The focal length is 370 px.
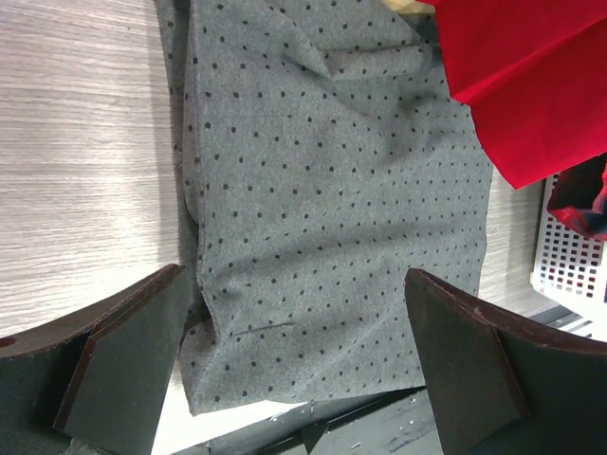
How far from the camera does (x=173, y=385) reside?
0.293m

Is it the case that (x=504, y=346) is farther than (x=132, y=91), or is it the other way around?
(x=132, y=91)

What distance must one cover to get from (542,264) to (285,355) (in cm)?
44.3

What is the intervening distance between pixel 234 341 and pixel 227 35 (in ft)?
0.734

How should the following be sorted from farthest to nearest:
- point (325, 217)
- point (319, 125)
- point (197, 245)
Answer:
point (325, 217) → point (319, 125) → point (197, 245)

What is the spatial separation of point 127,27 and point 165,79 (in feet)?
0.127

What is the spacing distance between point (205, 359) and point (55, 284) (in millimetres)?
111

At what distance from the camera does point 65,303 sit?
24.8 centimetres

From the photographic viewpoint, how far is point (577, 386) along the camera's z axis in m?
0.057

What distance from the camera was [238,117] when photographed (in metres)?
0.263

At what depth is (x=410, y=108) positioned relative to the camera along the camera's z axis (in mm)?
381

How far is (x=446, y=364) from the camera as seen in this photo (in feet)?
0.355

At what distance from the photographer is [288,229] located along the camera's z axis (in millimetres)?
310

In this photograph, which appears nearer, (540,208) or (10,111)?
(10,111)

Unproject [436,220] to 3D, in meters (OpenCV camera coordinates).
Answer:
(0.151, -0.010, 0.424)

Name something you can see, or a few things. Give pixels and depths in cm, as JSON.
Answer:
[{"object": "skirt", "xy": [323, 218], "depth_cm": 33.3}]

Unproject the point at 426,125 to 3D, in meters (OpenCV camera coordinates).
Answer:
(0.129, -0.110, 0.393)

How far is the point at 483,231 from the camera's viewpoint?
47.5 cm
